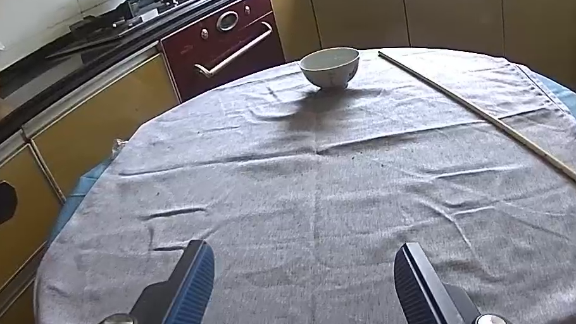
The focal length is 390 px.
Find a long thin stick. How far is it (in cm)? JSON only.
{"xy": [481, 114], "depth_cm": 54.1}
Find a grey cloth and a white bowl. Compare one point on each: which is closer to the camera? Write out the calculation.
Grey cloth: at (326, 206), depth ≈ 45.3 cm
White bowl: at (330, 67), depth ≈ 74.4 cm
Compare the depths: 45.3 < 74.4
Closer: grey cloth
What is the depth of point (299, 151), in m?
0.568
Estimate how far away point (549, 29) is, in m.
1.318
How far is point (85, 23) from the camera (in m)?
1.003
